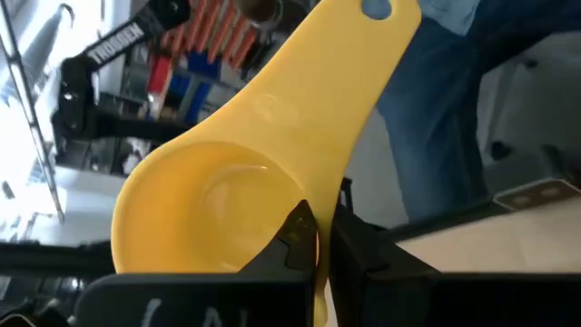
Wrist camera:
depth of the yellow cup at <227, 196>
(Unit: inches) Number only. 4.8
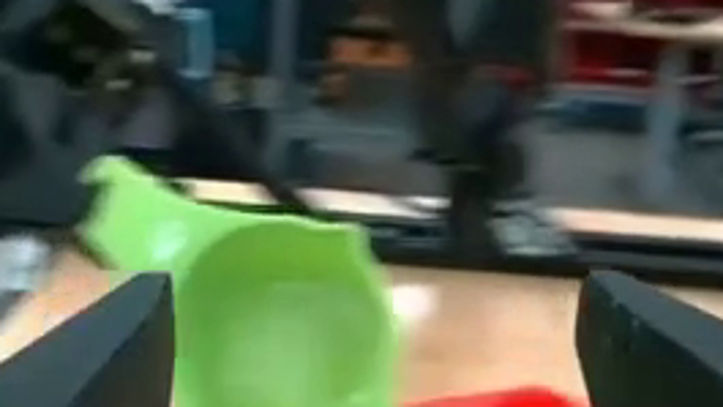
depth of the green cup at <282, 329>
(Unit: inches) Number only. 11.7
